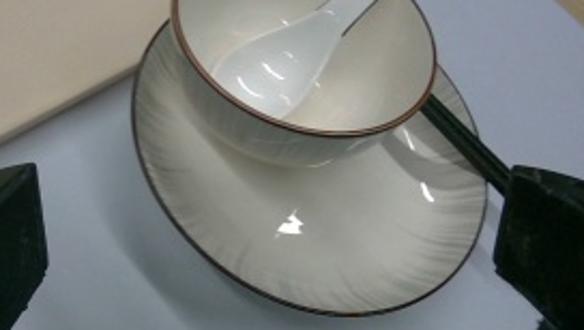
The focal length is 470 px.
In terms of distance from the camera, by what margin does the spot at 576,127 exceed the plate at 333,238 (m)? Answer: 0.112 m
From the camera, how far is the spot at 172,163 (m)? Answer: 0.209 m
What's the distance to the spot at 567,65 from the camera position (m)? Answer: 0.372 m
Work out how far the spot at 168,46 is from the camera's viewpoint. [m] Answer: 0.218 m
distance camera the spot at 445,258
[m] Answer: 0.227 m
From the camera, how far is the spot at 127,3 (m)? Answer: 0.251 m
